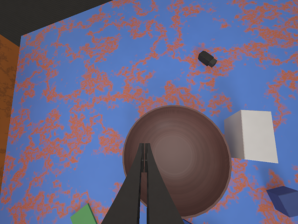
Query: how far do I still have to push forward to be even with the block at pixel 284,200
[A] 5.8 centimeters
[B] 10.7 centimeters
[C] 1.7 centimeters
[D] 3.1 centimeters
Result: [D]
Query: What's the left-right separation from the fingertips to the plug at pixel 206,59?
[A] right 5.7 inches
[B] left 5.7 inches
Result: [A]
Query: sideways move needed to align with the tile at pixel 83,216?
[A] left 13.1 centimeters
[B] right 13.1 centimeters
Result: [A]
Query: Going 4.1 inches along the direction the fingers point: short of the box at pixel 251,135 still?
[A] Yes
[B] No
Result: [B]
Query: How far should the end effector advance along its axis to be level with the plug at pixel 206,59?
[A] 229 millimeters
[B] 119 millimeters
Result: [A]
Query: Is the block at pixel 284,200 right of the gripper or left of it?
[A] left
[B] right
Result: [B]
